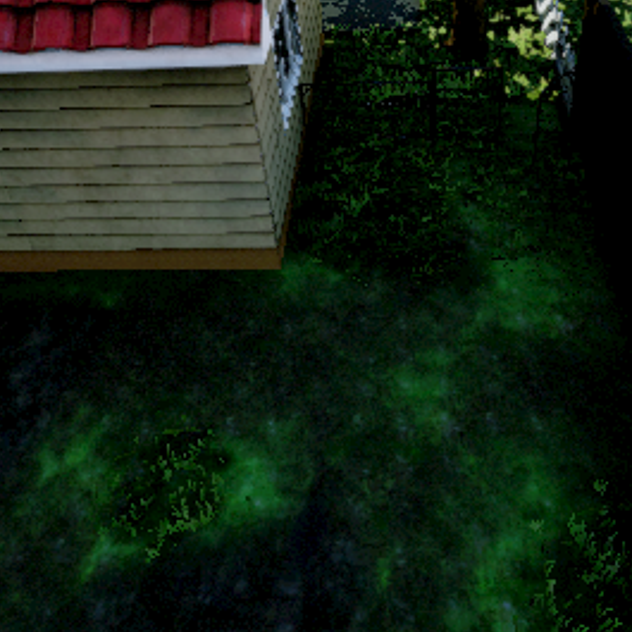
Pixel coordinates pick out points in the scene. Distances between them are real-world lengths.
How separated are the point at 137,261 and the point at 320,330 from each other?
2.54 metres

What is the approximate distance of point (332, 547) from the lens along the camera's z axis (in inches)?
271

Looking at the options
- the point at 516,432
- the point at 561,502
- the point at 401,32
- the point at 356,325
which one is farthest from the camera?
the point at 401,32

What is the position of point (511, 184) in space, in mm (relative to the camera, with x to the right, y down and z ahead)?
(2589, -1762, 9854)

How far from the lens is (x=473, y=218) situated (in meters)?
9.57

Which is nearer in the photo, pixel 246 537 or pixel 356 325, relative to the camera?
pixel 246 537

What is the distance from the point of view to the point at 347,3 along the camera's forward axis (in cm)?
1424

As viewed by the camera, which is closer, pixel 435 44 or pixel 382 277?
pixel 382 277

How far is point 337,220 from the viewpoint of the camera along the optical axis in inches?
380

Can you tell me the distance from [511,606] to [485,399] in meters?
1.92

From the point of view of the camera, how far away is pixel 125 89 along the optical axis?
25.0 feet

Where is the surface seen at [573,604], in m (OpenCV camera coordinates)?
(2.01, 2.17, 6.34)

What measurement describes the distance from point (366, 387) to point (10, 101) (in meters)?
4.73

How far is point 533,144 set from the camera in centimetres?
1051

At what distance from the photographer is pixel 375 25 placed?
1329cm

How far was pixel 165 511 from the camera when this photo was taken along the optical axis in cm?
737

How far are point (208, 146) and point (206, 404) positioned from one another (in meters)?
2.67

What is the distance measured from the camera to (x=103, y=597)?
272 inches

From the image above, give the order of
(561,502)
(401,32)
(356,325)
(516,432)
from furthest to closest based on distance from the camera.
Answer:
(401,32)
(356,325)
(516,432)
(561,502)

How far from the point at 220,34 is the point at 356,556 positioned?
4601mm

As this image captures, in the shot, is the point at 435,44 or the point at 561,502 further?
the point at 435,44

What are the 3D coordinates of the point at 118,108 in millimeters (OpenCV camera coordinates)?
(-2067, -2186, 7794)

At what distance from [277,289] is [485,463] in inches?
126
